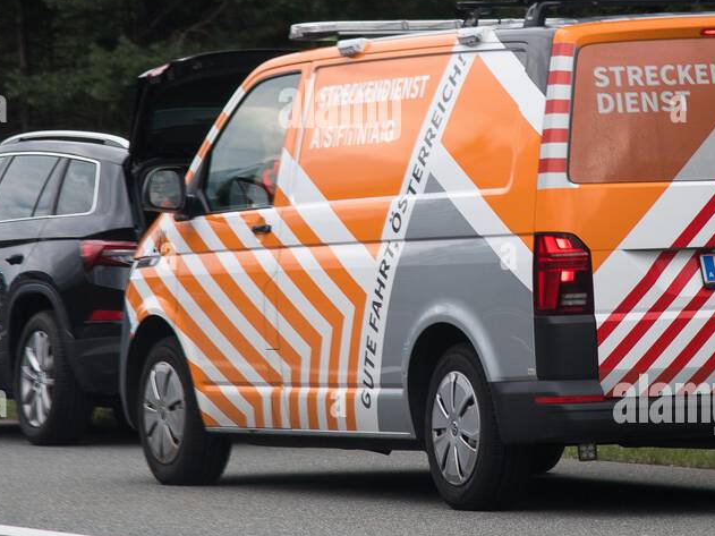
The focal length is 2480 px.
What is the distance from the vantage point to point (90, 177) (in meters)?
16.2

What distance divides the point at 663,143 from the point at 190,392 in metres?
3.56

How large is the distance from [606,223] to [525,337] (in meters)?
0.59

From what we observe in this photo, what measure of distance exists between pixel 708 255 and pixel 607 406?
80 cm

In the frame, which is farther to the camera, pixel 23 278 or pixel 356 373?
pixel 23 278

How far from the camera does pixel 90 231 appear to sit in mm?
16055

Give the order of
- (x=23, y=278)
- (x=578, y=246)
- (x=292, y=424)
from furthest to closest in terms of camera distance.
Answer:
(x=23, y=278)
(x=292, y=424)
(x=578, y=246)

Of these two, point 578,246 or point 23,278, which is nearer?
point 578,246

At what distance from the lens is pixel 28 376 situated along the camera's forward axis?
16483 millimetres

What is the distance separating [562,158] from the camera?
10504 mm

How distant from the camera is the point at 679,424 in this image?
10524 millimetres

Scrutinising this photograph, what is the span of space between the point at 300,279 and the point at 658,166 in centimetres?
236

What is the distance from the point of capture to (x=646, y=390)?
34.4 ft

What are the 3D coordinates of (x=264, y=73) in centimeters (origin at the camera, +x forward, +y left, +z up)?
(1302, 49, 102)

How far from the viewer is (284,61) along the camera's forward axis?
1282cm

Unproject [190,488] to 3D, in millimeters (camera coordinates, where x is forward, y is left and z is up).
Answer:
(13054, 872, -1155)

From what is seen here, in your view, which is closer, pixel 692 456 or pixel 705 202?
pixel 705 202

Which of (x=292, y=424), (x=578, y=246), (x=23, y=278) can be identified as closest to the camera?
(x=578, y=246)

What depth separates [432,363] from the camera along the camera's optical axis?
11461 millimetres

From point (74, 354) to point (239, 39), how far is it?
23.2 meters

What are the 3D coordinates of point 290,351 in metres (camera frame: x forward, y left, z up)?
(12.40, 0.33, -0.42)

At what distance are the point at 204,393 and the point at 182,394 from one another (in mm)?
268

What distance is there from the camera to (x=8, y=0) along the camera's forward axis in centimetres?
4398
